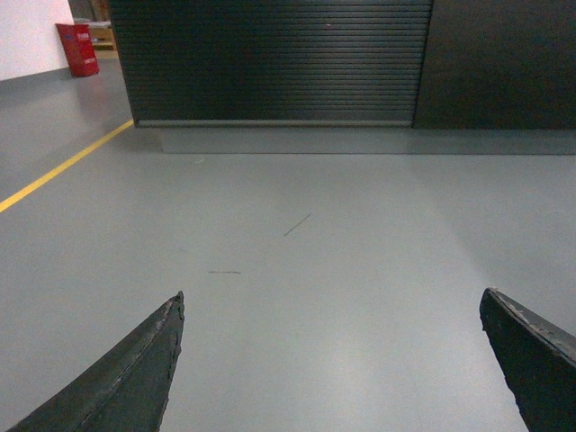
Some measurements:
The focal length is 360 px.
The spot at column 202, row 287 — depth? -> About 0.97 m
Determine whether the spot at column 318, row 62 is positioned at a distance of less than 0.78 m from the camera. -> No
How far apart, point to point, are the spot at column 202, row 287 and the spot at column 419, row 87? -> About 1.28 m
what's the real distance the spot at column 327, row 127 to the spot at column 548, row 410 -> About 1.75 m
is the spot at column 433, row 22 more distant from the lens than the spot at column 548, row 410 -> Yes
camera to the spot at column 128, row 65 distance pls -> About 1.59 m
Between the spot at column 128, row 65 and the spot at column 433, row 22, what's the distance? -> About 1.31 m
